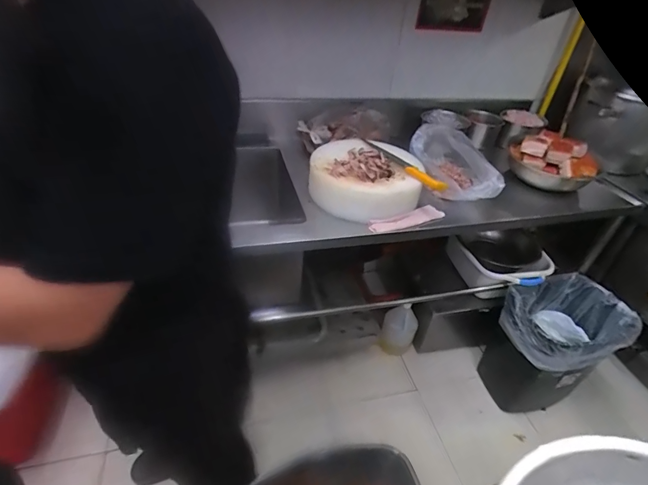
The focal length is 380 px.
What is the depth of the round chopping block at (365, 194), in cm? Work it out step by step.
Edge pixels: (308, 186), (423, 186)
True size ≈ 35.9 cm
Size in the image = 423 − 308 = 115 px
Depth = focal length × true size ÷ size in the image = 380 × 35.9 ÷ 115 = 118.6 cm
